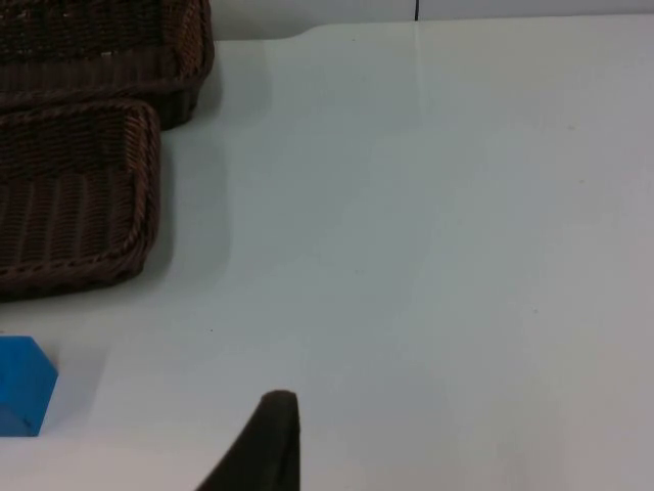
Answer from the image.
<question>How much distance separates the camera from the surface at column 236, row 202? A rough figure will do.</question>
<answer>approximately 55 centimeters</answer>
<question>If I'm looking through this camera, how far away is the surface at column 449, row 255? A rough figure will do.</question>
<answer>approximately 50 centimeters</answer>
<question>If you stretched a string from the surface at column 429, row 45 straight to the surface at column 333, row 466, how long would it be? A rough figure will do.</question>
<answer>approximately 49 centimeters</answer>
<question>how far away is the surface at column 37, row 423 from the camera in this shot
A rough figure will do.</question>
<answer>approximately 42 centimeters</answer>
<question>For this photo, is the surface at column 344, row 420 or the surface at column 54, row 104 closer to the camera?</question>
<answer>the surface at column 344, row 420</answer>
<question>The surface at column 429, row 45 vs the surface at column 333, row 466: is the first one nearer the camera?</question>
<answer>no</answer>
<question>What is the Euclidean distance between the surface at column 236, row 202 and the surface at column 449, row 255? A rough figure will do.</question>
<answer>approximately 19 centimeters</answer>
